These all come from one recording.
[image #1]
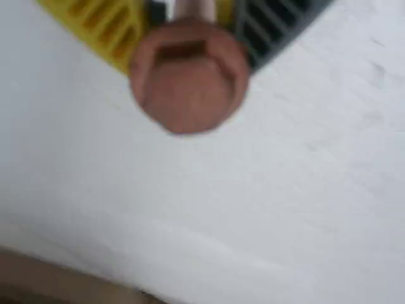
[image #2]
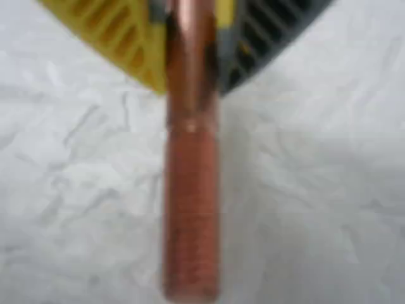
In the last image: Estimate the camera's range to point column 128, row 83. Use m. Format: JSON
{"result_m": 0.139}
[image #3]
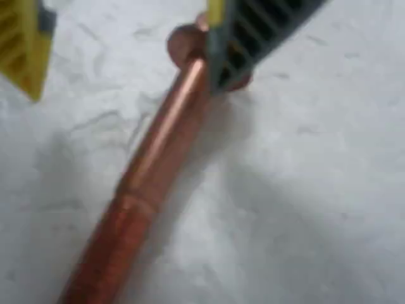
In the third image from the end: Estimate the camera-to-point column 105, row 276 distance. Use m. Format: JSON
{"result_m": 0.313}
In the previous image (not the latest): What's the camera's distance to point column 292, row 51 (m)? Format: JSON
{"result_m": 0.128}
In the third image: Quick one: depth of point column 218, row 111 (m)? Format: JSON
{"result_m": 0.142}
